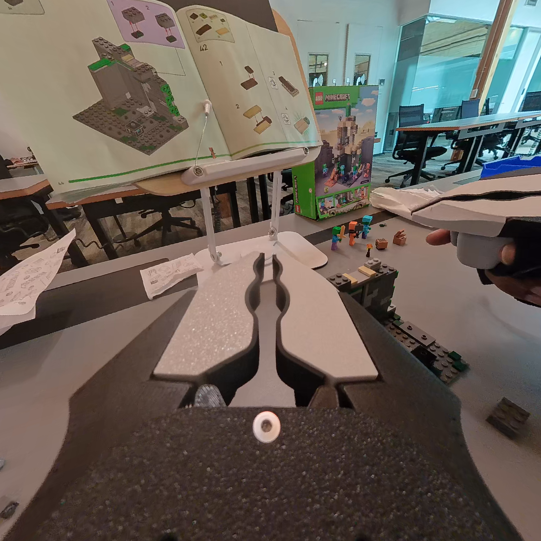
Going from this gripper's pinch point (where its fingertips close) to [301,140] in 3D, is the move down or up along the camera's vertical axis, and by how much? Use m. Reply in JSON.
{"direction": "up", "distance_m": 0.201}

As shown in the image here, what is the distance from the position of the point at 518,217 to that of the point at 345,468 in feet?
0.628

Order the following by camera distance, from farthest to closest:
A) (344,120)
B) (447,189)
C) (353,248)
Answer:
(447,189)
(344,120)
(353,248)

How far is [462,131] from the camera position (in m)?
2.521

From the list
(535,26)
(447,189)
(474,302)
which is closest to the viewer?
(474,302)

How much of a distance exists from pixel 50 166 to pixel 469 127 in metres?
3.453

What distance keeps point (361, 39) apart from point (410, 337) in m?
6.476

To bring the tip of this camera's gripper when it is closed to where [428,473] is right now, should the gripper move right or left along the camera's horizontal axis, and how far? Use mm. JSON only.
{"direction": "right", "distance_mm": 31}

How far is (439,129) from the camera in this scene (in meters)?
2.461

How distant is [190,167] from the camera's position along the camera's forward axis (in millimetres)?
269

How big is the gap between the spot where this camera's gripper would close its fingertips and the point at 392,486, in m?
0.116

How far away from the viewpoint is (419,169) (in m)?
2.863

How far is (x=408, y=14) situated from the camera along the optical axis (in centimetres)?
446.3

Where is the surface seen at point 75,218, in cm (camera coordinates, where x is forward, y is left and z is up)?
(306.1, 262.4, 69.7)

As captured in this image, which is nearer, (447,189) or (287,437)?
(287,437)

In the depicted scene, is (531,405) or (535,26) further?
(535,26)

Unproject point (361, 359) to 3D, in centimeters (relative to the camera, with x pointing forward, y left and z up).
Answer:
(6.8, -2.7, -2.7)

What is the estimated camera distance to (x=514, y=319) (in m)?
0.259

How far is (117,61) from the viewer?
235 millimetres

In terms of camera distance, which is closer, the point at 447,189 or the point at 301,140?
the point at 301,140

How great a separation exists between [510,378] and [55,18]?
533 millimetres

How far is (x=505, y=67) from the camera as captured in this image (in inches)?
167.81

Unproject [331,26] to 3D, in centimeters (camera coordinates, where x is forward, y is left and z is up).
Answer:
(414.6, -111.9, 446.4)

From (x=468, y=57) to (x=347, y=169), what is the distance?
6.759 meters

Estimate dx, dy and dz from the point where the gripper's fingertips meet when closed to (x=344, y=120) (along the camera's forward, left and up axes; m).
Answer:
(0.355, -0.163, 0.321)

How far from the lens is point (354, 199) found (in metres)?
0.595

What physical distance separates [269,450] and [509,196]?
23.6 cm
